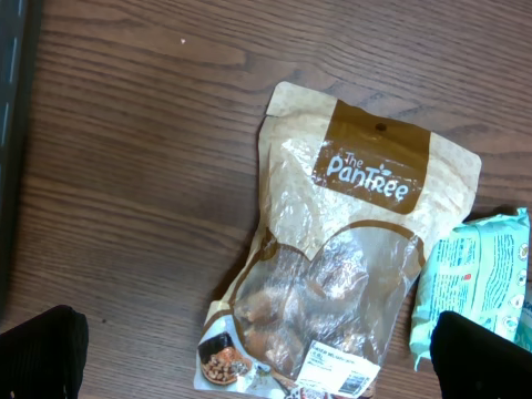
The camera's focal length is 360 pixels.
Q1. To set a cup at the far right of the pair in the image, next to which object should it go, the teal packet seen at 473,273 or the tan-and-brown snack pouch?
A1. The teal packet.

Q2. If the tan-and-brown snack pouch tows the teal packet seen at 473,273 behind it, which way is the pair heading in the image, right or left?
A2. Left.

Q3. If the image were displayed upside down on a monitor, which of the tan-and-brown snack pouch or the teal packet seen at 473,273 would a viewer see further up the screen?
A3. The teal packet.

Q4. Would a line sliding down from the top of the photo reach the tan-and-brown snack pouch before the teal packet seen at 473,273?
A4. Yes.

